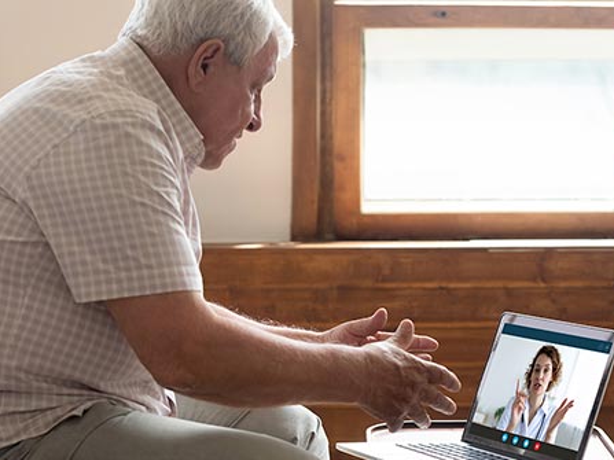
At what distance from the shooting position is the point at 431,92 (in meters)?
2.81

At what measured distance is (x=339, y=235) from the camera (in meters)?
2.80

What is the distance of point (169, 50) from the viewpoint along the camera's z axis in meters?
1.56

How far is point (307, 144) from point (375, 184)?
0.23m

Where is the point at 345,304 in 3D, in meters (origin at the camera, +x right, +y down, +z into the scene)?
(0.09, 0.17, 2.65)

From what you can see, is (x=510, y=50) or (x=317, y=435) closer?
(x=317, y=435)

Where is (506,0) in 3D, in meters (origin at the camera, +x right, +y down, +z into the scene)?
(0.48, -0.55, 2.77)

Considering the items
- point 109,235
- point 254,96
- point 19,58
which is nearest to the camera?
point 109,235

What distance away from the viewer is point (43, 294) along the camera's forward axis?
142 centimetres

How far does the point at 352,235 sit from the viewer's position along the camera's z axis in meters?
2.80

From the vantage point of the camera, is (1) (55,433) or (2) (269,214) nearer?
(1) (55,433)

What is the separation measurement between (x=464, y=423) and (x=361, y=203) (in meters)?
0.97

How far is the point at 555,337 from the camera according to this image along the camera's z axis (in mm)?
1811

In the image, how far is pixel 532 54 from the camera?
9.16 ft

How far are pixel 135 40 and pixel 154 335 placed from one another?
1.49 ft

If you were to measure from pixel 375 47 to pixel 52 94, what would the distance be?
142 cm

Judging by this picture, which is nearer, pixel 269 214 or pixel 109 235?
pixel 109 235

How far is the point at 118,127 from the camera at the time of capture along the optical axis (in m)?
1.40

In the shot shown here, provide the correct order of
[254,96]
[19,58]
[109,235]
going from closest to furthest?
[109,235] → [254,96] → [19,58]

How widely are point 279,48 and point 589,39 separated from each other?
4.38 feet

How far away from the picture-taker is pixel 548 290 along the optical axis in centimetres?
268

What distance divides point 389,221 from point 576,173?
0.49m

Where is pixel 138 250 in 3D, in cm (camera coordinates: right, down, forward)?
(-20, 2, 136)
